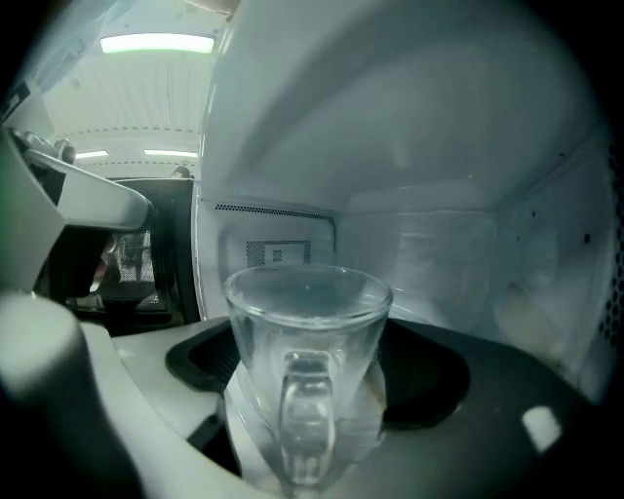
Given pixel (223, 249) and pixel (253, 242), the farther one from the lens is pixel (253, 242).
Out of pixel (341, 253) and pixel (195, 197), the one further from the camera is pixel (341, 253).
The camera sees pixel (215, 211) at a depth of 6.6 inches.
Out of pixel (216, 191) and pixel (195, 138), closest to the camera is pixel (216, 191).
